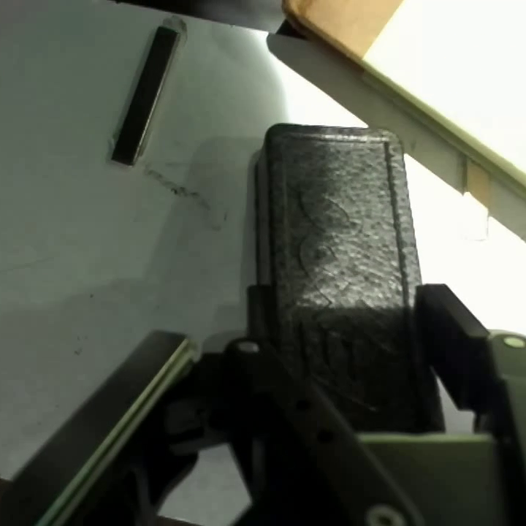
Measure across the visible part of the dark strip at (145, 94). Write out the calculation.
Physical size ≈ 5.8 cm
Endpoints: (123, 164), (168, 27)
Size in the image = sqrt((168 - 123)^2 + (164 - 27)^2) = 144 px
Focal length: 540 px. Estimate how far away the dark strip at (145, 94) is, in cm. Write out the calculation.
Depth = focal length * physical size / size in the image = 540 * 5.8 / 144 = 21.8 cm
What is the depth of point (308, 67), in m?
0.211
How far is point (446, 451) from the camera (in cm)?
9.4
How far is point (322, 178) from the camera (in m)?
0.185
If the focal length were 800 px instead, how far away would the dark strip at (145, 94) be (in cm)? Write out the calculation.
Depth = focal length * physical size / size in the image = 800 * 5.8 / 144 = 32.2 cm
